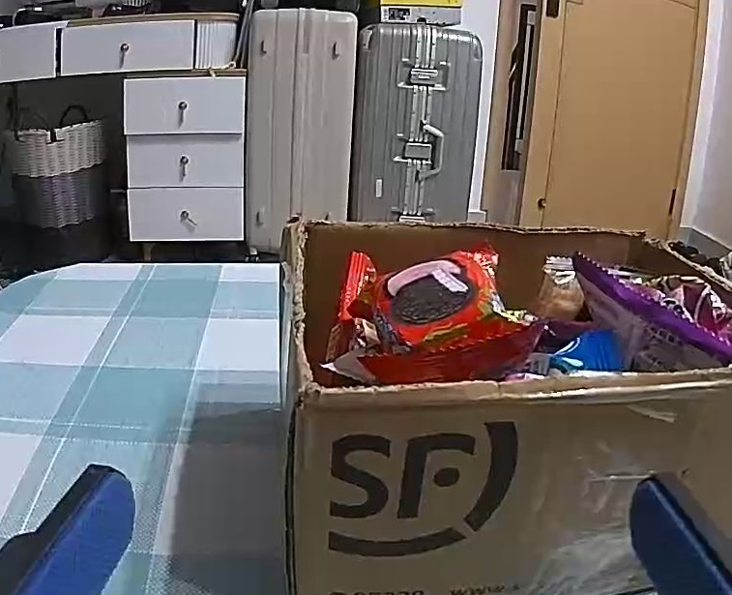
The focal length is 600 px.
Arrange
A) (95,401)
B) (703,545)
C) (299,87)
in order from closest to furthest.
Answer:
(703,545) < (95,401) < (299,87)

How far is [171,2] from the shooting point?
6.151 ft

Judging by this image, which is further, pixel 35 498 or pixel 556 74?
pixel 556 74

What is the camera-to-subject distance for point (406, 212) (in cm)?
209.6

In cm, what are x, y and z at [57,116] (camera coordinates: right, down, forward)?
(-123.7, -72.3, 208.0)

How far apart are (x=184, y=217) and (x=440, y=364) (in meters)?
2.057

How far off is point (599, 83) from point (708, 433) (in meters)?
3.058

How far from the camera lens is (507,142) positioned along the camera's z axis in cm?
298.6

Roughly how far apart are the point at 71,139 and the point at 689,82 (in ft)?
10.238

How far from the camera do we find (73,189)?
2.067m

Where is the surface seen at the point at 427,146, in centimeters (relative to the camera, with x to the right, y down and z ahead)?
(21.1, -52.0, 200.1)

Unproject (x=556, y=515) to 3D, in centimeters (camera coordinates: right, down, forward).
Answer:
(7.3, 8.4, 21.1)

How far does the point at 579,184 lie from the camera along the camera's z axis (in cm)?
300.7

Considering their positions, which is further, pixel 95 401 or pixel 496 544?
pixel 95 401

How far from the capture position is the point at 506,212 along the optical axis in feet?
10.197

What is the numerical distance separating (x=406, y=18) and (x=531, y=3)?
3.433 feet

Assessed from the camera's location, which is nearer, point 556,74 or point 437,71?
point 437,71

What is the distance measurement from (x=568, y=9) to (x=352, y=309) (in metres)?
2.909

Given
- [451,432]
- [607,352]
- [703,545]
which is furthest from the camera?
[607,352]

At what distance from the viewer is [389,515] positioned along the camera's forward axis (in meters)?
0.204

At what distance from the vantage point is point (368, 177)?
6.732 feet

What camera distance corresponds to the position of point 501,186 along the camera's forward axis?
306.9 centimetres

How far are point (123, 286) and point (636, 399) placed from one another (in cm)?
52.1
